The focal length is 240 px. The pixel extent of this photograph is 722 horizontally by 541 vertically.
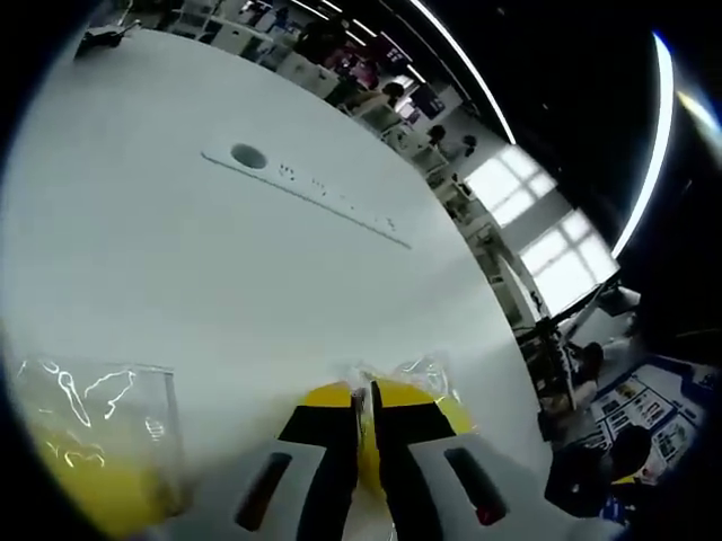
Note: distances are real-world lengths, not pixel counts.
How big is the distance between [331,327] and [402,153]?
280.4cm

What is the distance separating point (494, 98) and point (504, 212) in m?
2.425

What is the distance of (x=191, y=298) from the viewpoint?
4.00 inches

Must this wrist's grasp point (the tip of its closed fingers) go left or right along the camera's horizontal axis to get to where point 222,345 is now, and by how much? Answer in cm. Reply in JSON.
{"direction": "left", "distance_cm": 7.0}

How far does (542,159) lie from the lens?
370.8 cm

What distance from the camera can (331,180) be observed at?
0.298m

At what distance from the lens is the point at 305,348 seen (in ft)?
0.451

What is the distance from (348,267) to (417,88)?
11.435 feet

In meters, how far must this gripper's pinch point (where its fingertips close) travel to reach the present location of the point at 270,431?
0.062

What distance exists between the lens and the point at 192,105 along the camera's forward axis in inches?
6.88

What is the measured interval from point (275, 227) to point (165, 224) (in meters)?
0.089

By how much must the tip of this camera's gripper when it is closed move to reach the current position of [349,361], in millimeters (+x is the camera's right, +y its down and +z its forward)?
(-9, 11, 31)

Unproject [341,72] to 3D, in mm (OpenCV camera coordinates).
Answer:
(-320, -2593, 2319)

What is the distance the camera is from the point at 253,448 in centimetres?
8.0

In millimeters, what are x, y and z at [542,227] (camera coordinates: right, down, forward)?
(3552, -879, 3798)

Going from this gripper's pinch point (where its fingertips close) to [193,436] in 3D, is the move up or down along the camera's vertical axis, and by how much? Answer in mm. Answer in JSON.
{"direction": "down", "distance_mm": 22}

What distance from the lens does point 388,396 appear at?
0.282 feet

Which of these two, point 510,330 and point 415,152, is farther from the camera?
point 415,152

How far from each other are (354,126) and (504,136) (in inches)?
230.66

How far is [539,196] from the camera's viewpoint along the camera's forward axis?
3872 millimetres

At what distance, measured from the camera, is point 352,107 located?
6.826ft

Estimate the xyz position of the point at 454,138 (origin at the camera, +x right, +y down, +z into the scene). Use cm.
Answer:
(235.8, -354.1, 535.9)

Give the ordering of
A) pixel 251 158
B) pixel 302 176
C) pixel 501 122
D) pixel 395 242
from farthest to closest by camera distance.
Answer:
pixel 501 122, pixel 395 242, pixel 302 176, pixel 251 158

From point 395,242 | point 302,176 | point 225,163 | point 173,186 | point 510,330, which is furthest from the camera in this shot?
point 510,330

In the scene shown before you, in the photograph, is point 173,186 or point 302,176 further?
point 302,176

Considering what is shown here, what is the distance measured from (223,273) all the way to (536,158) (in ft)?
19.837

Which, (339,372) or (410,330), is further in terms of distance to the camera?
(410,330)
